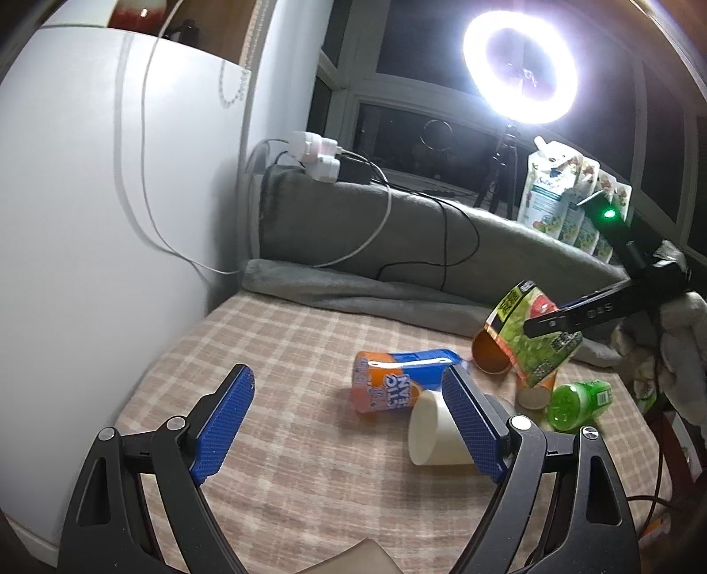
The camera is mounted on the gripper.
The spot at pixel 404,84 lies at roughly 846 mm from the camera.
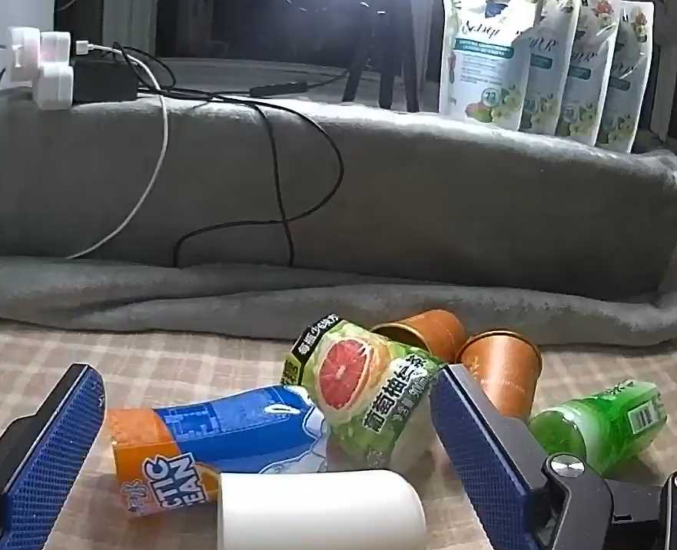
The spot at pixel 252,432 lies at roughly 239 mm from the camera.
